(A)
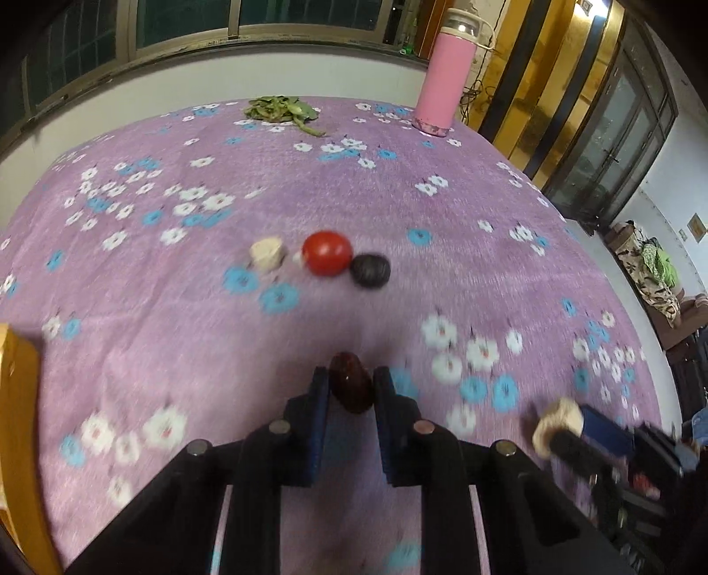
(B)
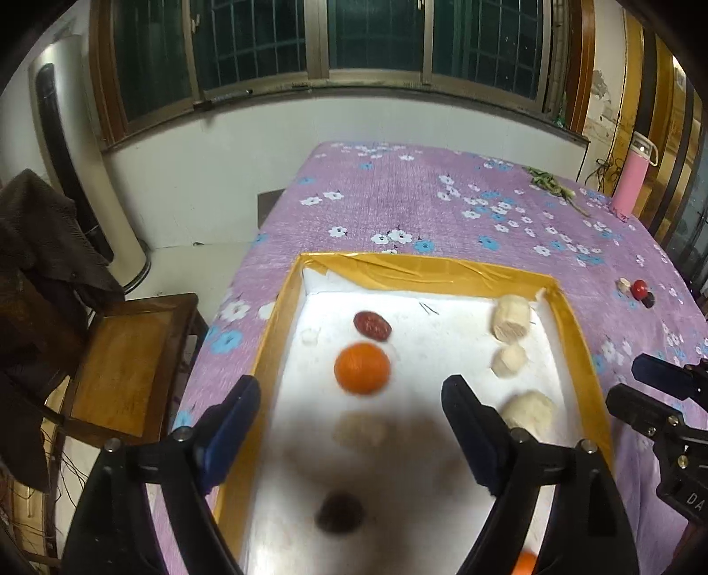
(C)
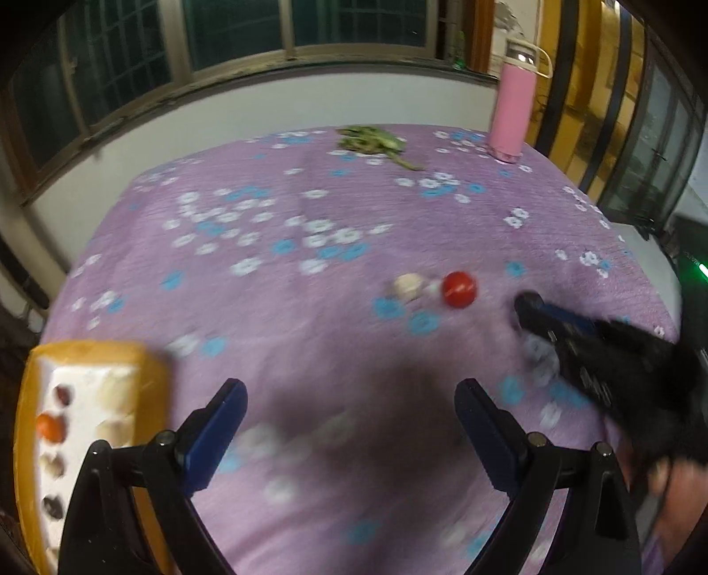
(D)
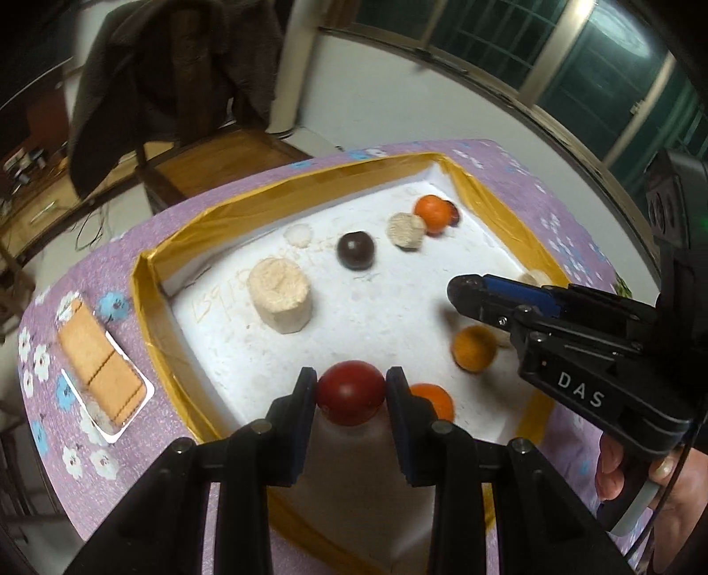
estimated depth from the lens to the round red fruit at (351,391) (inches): 4.0
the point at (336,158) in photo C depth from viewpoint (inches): 14.2
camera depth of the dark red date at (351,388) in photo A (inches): 4.4
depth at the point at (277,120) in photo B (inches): 38.1
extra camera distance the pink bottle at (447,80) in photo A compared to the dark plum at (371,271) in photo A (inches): 4.9
